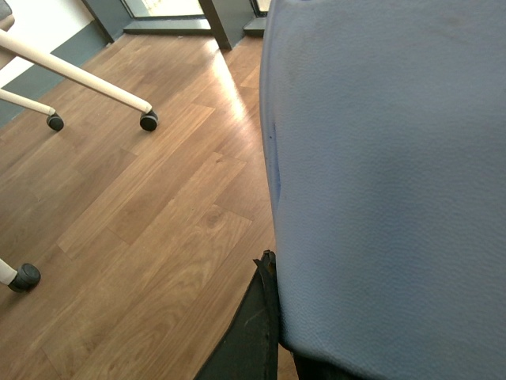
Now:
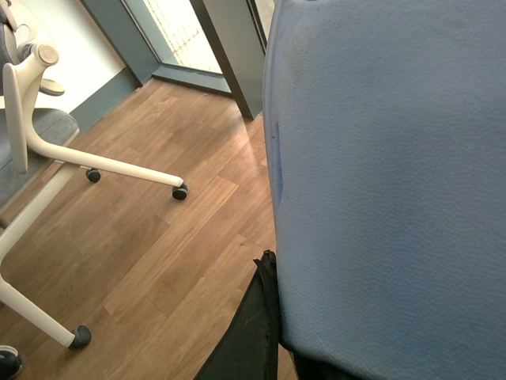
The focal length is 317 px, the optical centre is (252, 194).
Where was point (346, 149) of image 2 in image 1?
moved
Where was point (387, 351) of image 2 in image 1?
on the gripper
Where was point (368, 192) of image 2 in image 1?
moved
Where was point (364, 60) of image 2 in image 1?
moved
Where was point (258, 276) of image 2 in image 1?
on the gripper
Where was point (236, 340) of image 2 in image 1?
on the gripper
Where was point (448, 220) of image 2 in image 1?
moved
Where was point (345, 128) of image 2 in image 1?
moved
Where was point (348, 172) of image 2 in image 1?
moved
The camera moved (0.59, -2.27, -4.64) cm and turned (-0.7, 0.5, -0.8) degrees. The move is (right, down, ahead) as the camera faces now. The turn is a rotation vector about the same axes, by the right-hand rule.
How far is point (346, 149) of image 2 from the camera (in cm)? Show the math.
Same point in image 1: it moved, so can't triangulate
Depth by eye ≈ 7.4 cm
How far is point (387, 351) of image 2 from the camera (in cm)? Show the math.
Same point in image 1: it moves with the camera, so can't triangulate
Depth by eye ≈ 6.7 cm
